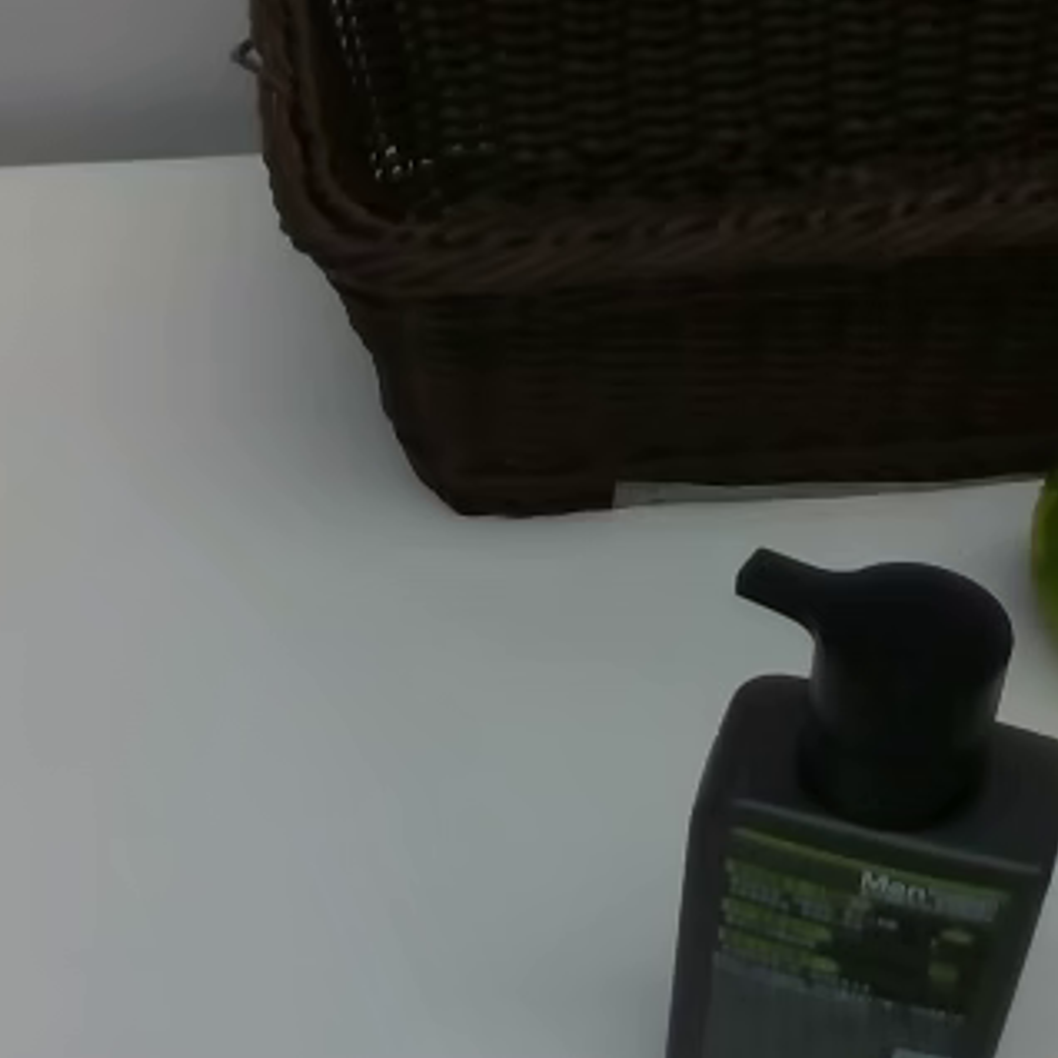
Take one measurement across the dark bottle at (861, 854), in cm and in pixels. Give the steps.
Physical span ~ 6.2 cm
Opposite edges: (692, 821), (1047, 891)
Apparent span = sqrt((1047 - 692)**2 + (891 - 821)**2) = 362 px
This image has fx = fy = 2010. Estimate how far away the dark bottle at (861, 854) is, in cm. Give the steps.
Depth = focal length * physical span / apparent span = 2010 * 6.2 / 362 = 34.4 cm
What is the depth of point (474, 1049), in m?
0.43
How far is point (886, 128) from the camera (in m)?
0.62
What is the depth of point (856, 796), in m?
0.34
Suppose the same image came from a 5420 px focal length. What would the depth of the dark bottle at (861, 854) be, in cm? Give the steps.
Depth = focal length * physical span / apparent span = 5420 * 6.2 / 362 = 92.8 cm
